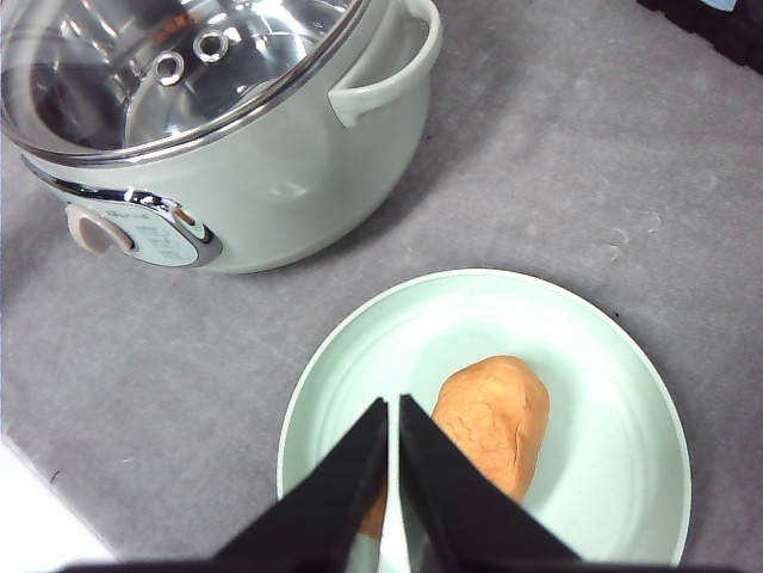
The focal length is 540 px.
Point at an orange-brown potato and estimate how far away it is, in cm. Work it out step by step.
Location: (496, 419)
Opposite edges: (460, 370), (538, 455)
Size in pixels = sqrt((538 - 460)**2 + (455 - 370)**2) = 115 px
Actual size ~ 5.2 cm
Distance = focal length * actual size / size in pixels = 540 * 5.2 / 115 = 24.4 cm
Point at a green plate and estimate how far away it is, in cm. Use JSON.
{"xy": [358, 358], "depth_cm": 31.6}
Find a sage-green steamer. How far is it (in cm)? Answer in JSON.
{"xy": [298, 179], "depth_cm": 28.3}
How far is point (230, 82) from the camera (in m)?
0.41
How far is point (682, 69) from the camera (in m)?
0.36
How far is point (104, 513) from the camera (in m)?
0.33
